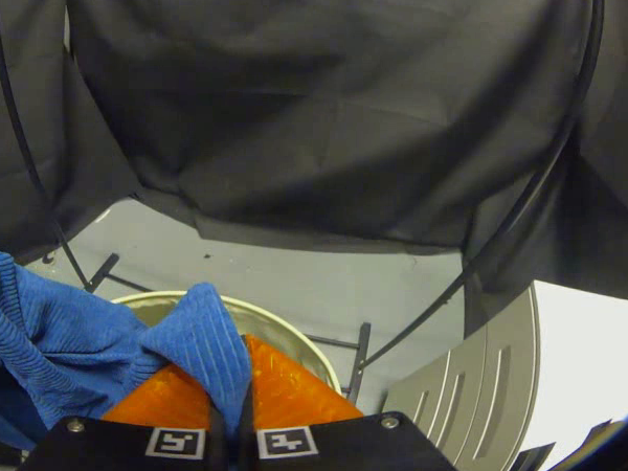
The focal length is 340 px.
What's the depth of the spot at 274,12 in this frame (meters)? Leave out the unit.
0.673
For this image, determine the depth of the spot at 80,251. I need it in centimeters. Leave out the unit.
94.8
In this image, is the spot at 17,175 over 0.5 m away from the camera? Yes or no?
Yes
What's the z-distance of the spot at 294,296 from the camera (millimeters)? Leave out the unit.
1031
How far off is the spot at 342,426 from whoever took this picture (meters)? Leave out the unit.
0.082
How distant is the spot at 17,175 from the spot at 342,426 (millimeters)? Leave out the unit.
1081
